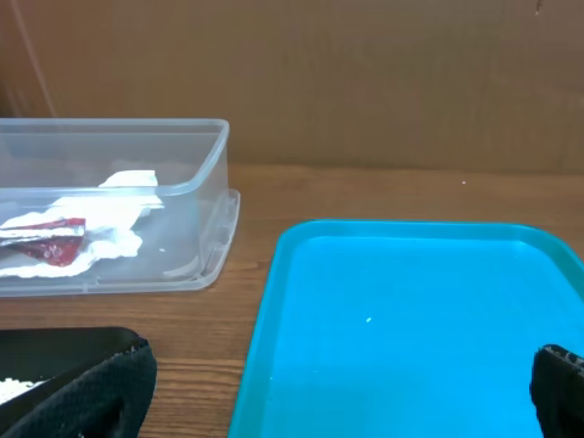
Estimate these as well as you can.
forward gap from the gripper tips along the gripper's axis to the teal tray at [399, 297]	22 centimeters
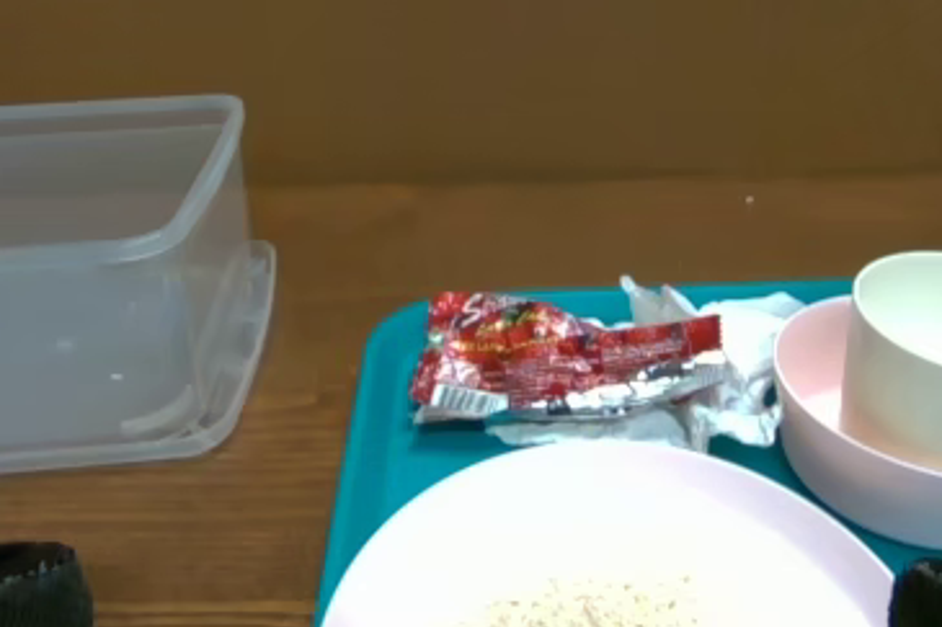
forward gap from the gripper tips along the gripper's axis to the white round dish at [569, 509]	17 centimeters
